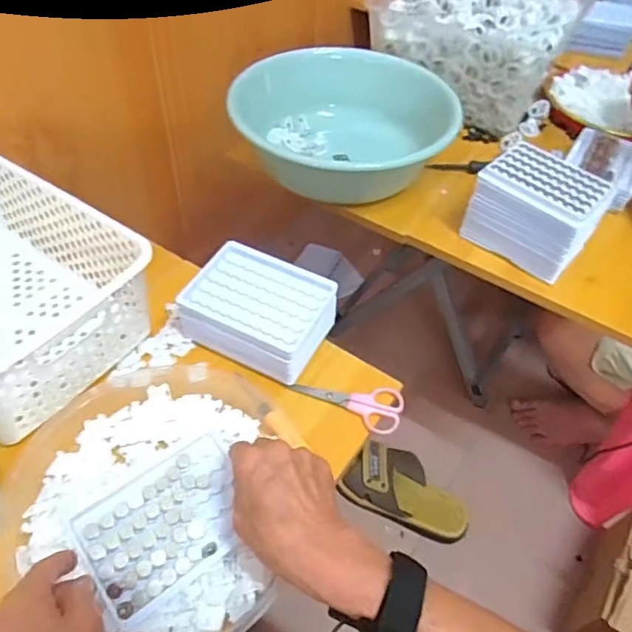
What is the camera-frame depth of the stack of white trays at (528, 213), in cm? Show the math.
Edges: (478, 174), (592, 235)
Real span across the line of sight ~ 15.4 cm
Span in the image = sqrt((592 - 478)**2 + (235 - 174)**2) = 129 px
Focal length ~ 540 px
Distance = focal length * real span / span in the image = 540 * 15.4 / 129 = 64.5 cm
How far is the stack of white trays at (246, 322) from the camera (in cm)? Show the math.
Edges: (192, 278), (323, 340)
Real span across the line of sight ~ 14.8 cm
Span in the image = sqrt((323 - 192)**2 + (340 - 278)**2) = 145 px
Distance = focal length * real span / span in the image = 540 * 14.8 / 145 = 55.1 cm
